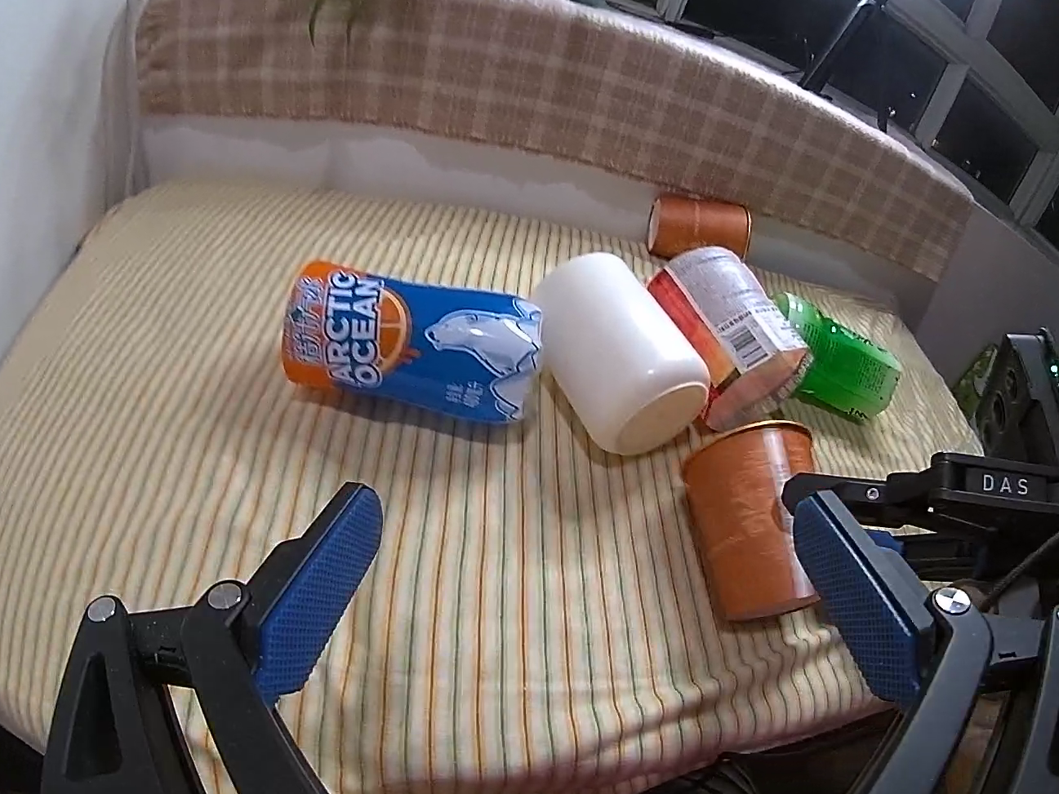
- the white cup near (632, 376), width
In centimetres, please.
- Around 6.8 centimetres, I'd say.
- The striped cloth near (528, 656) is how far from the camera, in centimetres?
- 17.9 centimetres from the camera.
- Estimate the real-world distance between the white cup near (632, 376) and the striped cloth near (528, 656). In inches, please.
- roughly 5.4 inches
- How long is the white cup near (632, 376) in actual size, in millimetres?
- It measures roughly 112 millimetres.
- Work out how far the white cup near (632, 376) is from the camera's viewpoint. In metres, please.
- I'd estimate 0.238 metres.
